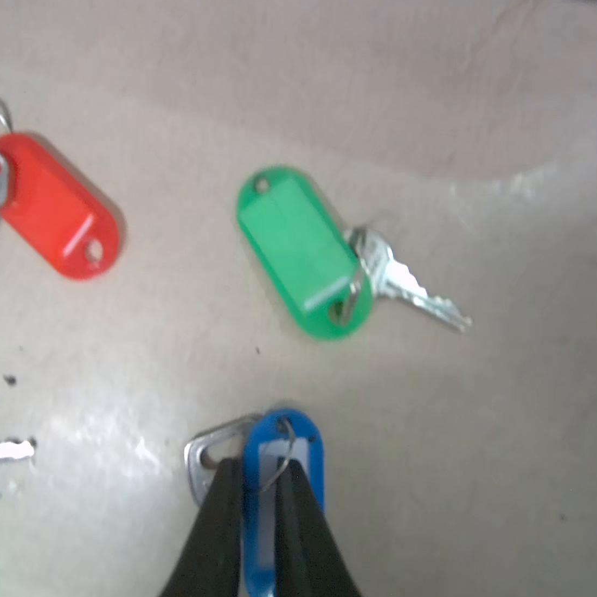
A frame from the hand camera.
[request] If someone named the wrong side of the red-tagged key seen at <55, 213> for the green-tagged key seen at <311, 264> from the camera's view, which side would the error say: left or right?
[reply] left
[request] As a shutter curtain closes across the frame starting from the right, which is hidden last, the red-tagged key seen at <55, 213> or the green-tagged key seen at <311, 264>?
[reply] the red-tagged key
